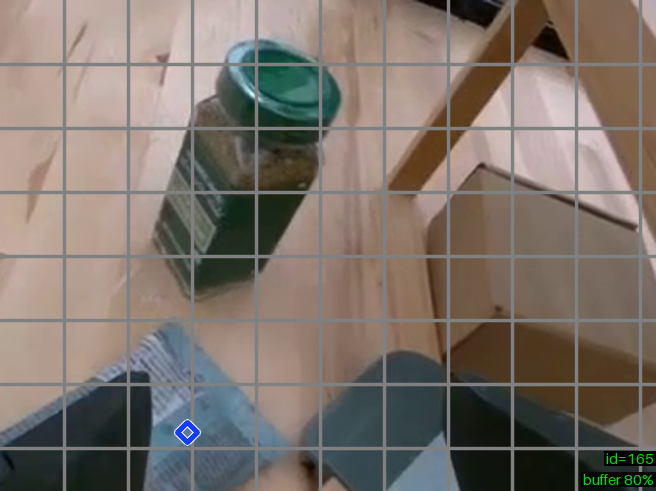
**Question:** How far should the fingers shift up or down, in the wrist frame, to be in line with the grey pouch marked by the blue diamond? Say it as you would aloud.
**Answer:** down by seven centimetres

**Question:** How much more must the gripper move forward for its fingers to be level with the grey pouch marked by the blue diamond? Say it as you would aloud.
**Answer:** ten centimetres

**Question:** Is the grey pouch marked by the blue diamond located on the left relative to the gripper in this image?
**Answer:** yep

